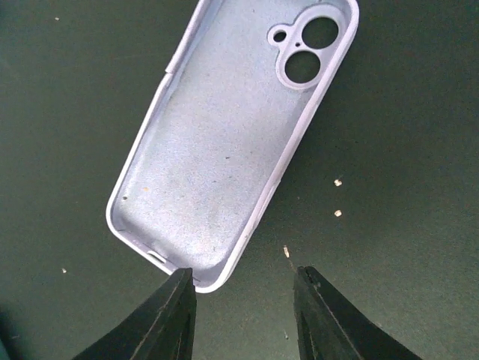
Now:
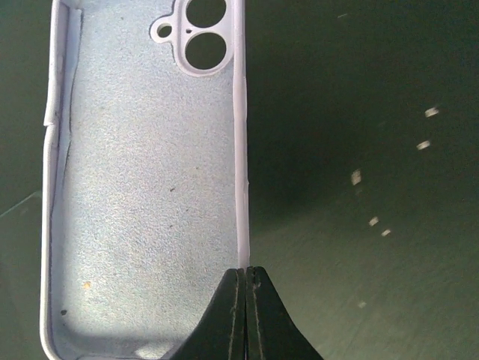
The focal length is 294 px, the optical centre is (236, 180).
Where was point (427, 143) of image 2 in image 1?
[341, 211]
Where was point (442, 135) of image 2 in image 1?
[352, 202]
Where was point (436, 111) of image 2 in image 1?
[342, 181]
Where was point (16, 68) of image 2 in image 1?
out of view
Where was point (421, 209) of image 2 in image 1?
[350, 273]
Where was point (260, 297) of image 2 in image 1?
on the gripper
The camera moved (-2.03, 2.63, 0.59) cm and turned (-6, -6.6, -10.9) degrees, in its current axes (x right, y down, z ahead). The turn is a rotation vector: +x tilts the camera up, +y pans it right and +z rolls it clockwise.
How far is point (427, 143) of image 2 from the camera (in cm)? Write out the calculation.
Same point in image 1: (341, 211)
Lens distortion: small
Without the rotation = (341, 211) rotated by (6, 6.6, 10.9) degrees = (374, 204)
Parallax in y = 204 - 143 = 61 px
Pixels from centre = 204 - 180 = 24 px
Depth = (focal length * move down - pixels from centre * move ahead) / parallax = (294 * 2.63 - 24 * 0.59) / 61 = (773.22 - 14.16) / 61 = 759.06 / 61 = 12.4 cm
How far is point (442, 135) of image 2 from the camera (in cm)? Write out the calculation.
Same point in image 1: (352, 202)
Lens distortion: small
Without the rotation = (352, 202) rotated by (6, 6.6, 10.9) degrees = (388, 198)
Parallax in y = 198 - 135 = 63 px
Pixels from centre = 198 - 180 = 18 px
Depth = (focal length * move down - pixels from centre * move ahead) / parallax = (294 * 2.63 - 18 * 0.59) / 63 = (773.22 - 10.62) / 63 = 762.6 / 63 = 12.1 cm
